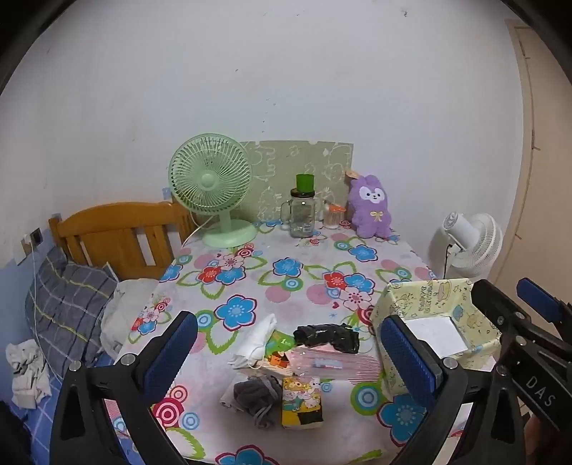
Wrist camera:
[request] Given the surface at [183, 425] and the surface at [251, 196], return the one farther from the camera.
[reply] the surface at [251, 196]
[request] Which of the surface at [338, 240] and the surface at [335, 202] is the camera farther from?
[reply] the surface at [335, 202]
[request] What is the true 3D distance from the surface at [412, 92] to the surface at [335, 202]? (in millimetres) A rough figure will do.
[reply] about 535 millimeters
[request] Estimate the distance from the camera to the surface at [144, 143]. (in millimetres) A rough figure will do.
[reply] about 599 millimeters
[request] What's the z-distance of the surface at [419, 86] from the camera? (in millimetres) A rough figure will do.
[reply] about 530 millimeters
